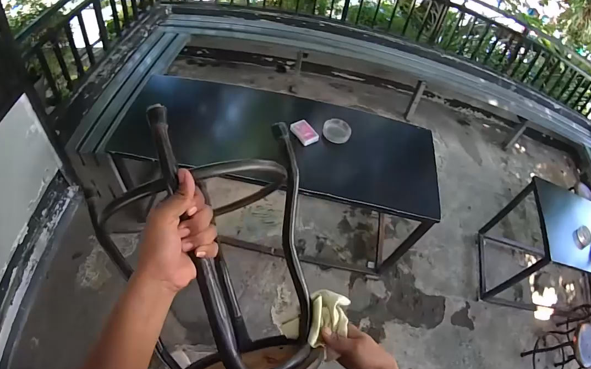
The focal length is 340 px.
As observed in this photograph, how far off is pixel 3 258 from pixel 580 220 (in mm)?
2866

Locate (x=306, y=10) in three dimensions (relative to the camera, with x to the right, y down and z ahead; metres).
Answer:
(0.102, -1.267, 2.230)

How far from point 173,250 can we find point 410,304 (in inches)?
60.21

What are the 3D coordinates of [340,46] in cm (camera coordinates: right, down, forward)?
(33.7, -99.8, 230.2)

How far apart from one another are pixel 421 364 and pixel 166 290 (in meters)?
1.503

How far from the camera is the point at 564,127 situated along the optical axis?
2.034 metres

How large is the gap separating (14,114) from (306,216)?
59.35 inches

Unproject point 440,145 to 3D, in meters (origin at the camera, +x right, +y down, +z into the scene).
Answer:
(1.052, -0.294, 2.284)

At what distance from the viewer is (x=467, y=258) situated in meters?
1.801

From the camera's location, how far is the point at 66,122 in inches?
56.42

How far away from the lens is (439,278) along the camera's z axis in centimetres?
168.3

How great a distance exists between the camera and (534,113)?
204.3 cm

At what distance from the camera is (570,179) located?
225.9 cm

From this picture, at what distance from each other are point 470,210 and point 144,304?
2126 millimetres

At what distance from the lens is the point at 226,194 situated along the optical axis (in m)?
1.728

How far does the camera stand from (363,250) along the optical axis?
5.599 feet

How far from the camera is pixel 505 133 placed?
2572 mm
